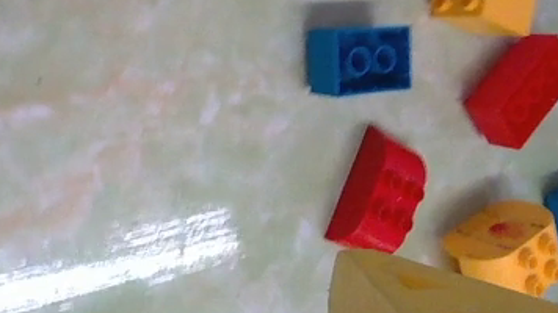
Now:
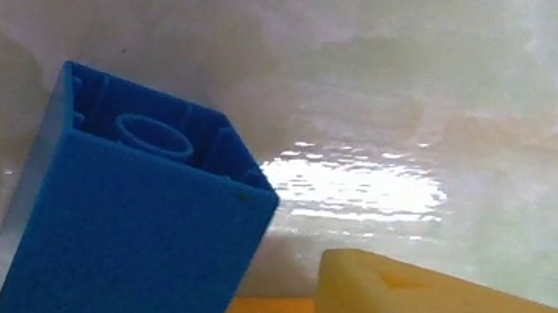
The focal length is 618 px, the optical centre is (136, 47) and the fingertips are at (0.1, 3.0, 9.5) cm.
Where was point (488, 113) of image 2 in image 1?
[5, 211]
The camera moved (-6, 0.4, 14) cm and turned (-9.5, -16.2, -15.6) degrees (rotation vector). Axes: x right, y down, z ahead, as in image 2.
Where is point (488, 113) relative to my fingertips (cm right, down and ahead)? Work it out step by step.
In image 1: (5, 211)
Lens distortion: small
Without the rotation = (5, 211) rotated by (9.5, 16.2, 15.6) degrees = (158, 87)
Disparity in x = 158 − 488 = -330 px
Pixels from centre = 158 − 136 = 22 px
Depth = (focal length × move right − pixels from centre × move ahead) / disparity = (618 × (-6) − 22 × 14) / (-330) = (-3708 − 308) / (-330) = -4016 / (-330) = 12.2 cm
Right of the camera = (x − centre x) × depth / focal length = (488 − 136) × 12.2 / 618 = 6.9 cm
Down from the camera = (y − centre y) × depth / focal length = (113 − 47) × 12.2 / 618 = 1.3 cm
Offset = (right, down, depth) − fingertips = (6.9, 1.3, 12.2) − (0.1, 3.0, 9.5) = (6.8, -1.7, 2.7) cm
If I closed now, would that point be between the fingertips? no
